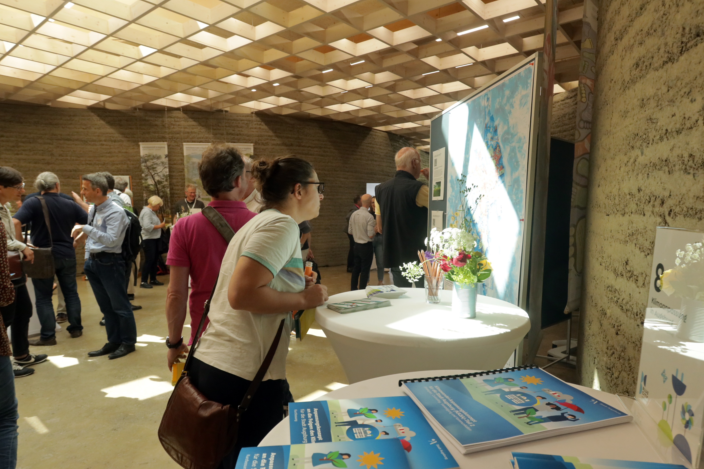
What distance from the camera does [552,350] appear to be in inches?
167

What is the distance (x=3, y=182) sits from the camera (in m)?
3.52

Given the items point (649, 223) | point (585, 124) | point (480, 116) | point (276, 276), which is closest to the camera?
point (649, 223)

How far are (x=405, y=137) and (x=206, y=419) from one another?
12183 millimetres

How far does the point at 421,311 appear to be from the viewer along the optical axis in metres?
1.92

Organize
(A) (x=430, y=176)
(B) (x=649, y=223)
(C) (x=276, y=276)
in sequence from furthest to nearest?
(A) (x=430, y=176) → (C) (x=276, y=276) → (B) (x=649, y=223)

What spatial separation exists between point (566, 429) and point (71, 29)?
21.9 ft

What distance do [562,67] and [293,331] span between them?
17.2 feet

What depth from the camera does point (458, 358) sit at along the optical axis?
5.09 feet

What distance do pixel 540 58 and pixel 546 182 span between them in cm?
62

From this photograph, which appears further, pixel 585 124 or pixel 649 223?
pixel 585 124

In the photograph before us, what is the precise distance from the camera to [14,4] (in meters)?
4.62

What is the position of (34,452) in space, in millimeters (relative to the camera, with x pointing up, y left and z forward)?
(-1274, 1850, 2512)

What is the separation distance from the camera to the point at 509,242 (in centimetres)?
249

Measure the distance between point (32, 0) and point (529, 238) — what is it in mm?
5467

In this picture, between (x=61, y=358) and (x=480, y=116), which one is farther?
(x=61, y=358)

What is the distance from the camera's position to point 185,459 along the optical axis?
1366 mm

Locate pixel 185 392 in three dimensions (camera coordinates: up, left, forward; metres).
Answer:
(-0.51, 0.54, 1.40)

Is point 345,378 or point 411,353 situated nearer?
point 411,353

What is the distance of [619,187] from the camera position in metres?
1.33

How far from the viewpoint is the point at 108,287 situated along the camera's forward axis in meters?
4.04

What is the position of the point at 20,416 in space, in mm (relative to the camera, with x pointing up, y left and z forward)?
(-1233, 2239, 2929)

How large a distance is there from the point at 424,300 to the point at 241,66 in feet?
18.7
